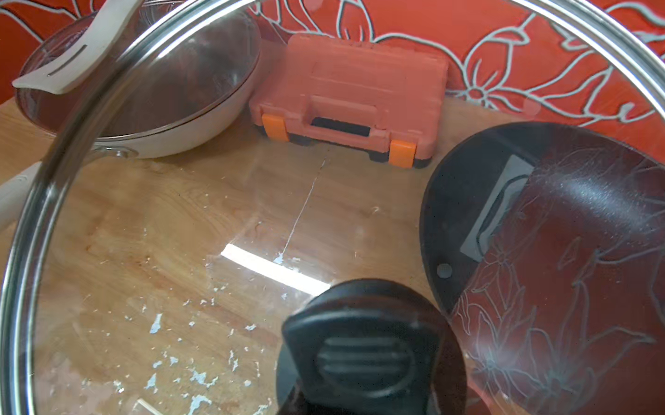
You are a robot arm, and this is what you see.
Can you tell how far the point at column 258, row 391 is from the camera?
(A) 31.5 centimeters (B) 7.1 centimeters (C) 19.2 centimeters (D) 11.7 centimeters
(A)
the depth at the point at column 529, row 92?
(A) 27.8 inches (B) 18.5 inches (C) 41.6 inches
(B)
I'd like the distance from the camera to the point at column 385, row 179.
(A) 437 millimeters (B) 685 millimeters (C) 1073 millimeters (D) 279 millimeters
(A)
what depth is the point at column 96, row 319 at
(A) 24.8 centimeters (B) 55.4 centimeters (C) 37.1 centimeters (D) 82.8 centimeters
(C)
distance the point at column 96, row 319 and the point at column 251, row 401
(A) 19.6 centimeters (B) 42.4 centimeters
(A)
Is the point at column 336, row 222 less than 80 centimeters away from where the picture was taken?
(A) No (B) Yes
(B)
